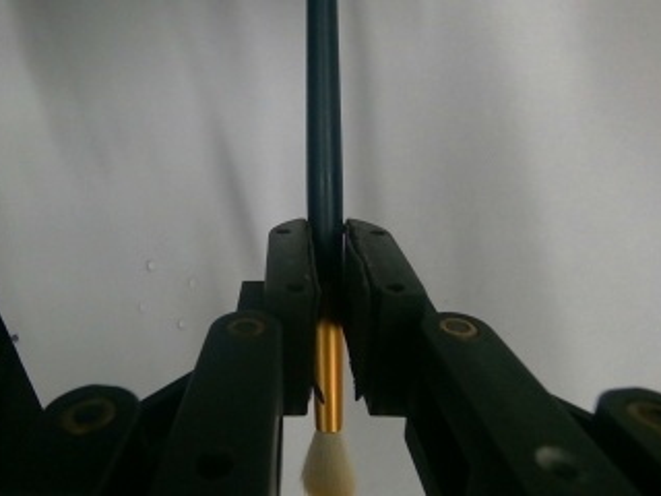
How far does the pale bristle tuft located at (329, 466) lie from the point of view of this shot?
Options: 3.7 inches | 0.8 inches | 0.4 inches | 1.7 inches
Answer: 3.7 inches
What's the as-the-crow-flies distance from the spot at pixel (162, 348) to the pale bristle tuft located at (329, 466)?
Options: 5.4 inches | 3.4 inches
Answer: 3.4 inches
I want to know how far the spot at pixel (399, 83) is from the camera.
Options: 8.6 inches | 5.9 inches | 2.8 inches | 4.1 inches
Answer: 5.9 inches
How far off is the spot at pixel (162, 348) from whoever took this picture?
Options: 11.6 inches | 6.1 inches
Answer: 6.1 inches
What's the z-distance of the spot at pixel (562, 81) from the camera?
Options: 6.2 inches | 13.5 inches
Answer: 6.2 inches
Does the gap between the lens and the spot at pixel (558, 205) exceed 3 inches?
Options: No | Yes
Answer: Yes
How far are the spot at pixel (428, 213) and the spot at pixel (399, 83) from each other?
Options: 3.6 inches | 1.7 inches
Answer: 1.7 inches
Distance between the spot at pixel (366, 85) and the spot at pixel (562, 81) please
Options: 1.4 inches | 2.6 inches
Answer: 2.6 inches
